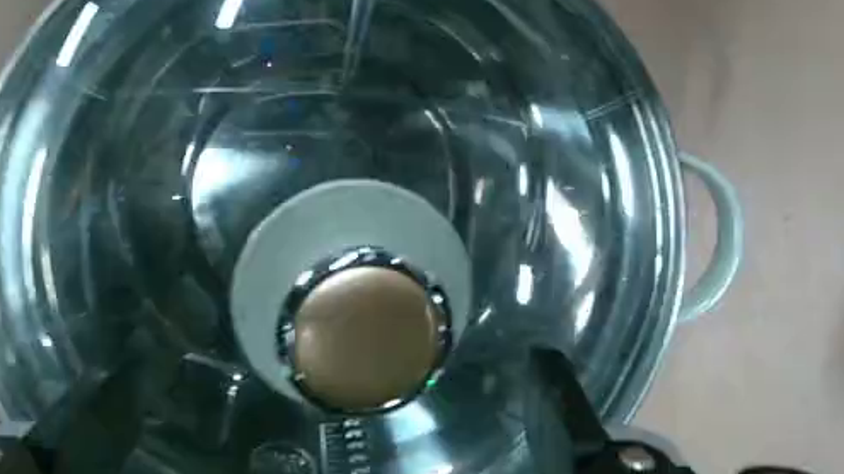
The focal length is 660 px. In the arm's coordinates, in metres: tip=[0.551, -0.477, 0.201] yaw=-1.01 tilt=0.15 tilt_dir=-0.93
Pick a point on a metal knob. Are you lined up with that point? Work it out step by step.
Metal knob: at (364, 329)
Where the gripper would land: (336, 348)
Gap right in the image: about 0.008 m
Gap up in the image: about 0.005 m
Image right, in the arm's axes = (cos(yaw), sin(yaw)) = (cos(-1.01), sin(-1.01)) = (0.532, -0.847)
Image up, in the arm's axes = (-sin(yaw), cos(yaw)) = (0.847, 0.532)
Move = gap right * image right + gap up * image up = 0.008 * (0.532, -0.847) + 0.005 * (0.847, 0.532) = (0.008, -0.004) m
Goal = tip + move = (0.551, -0.477) + (0.008, -0.004) = (0.559, -0.481) m
Distance to move = sqrt(0.008^2 + (-0.004)^2) = 0.009 m
Lined up (within 0.02 m)? 0.009 < 0.02, so yes
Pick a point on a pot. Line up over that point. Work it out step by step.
Pot: at (329, 144)
Where the gripper would land: (336, 348)
Gap right in the image: about 0.004 m
Gap up in the image: about 0.042 m
Image right, in the arm's axes = (cos(yaw), sin(yaw)) = (cos(-1.01), sin(-1.01)) = (0.532, -0.847)
Image up, in the arm's axes = (-sin(yaw), cos(yaw)) = (0.847, 0.532)
Move = gap right * image right + gap up * image up = 0.004 * (0.532, -0.847) + 0.042 * (0.847, 0.532) = (0.038, 0.019) m
Goal = tip + move = (0.551, -0.477) + (0.038, 0.019) = (0.589, -0.458) m
Distance to move = sqrt(0.038^2 + 0.019^2) = 0.042 m
Lined up to begin with (within 0.02 m)? 0.042 >= 0.02, so no
